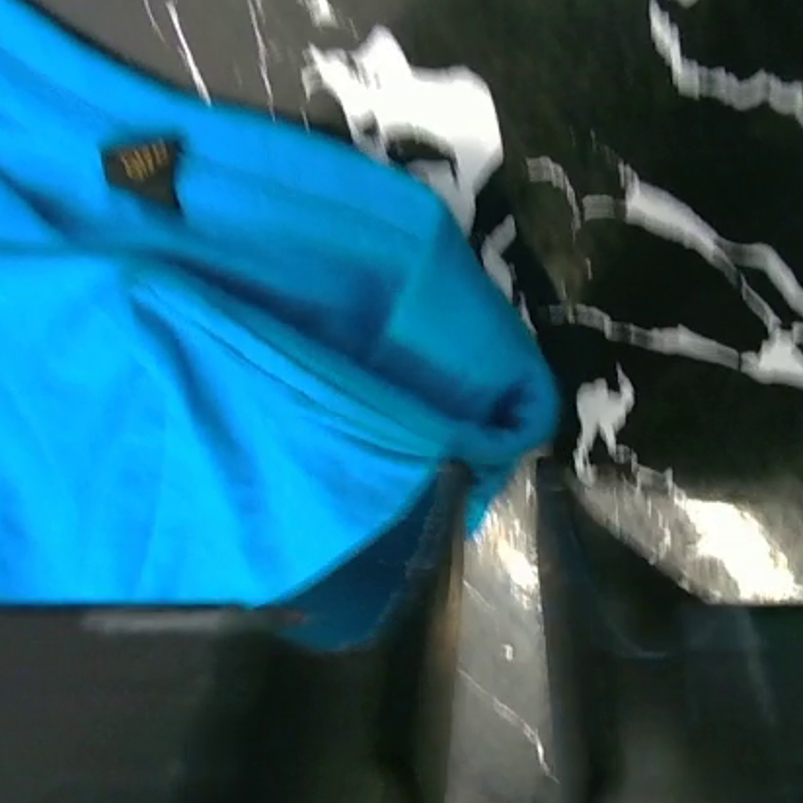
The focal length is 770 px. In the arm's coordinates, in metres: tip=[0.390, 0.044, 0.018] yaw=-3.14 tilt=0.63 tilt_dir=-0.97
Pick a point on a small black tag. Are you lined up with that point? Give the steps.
Small black tag: pixel (137, 166)
Going straight down, the gripper lands at: (498, 476)
Error right in the image ≈ -0.077 m
Error up in the image ≈ 0.057 m
Image right, in the arm's axes = (cos(yaw), sin(yaw)) = (cos(-3.14), sin(-3.14)) = (-1.000, -0.002)
Image up, in the arm's axes = (-sin(yaw), cos(yaw)) = (0.002, -1.000)
Move = error right · image right + error up · image up = -0.077 · (-1.000, -0.002) + 0.057 · (0.002, -1.000) = (0.077, -0.057) m
Target = tip + move = (0.390, 0.044) + (0.077, -0.057) = (0.467, -0.013) m
Length of the move = √(0.077² + (-0.057)²) = 0.096 m
Lined up (within 0.02 m)? 0.096 ≥ 0.02, so no
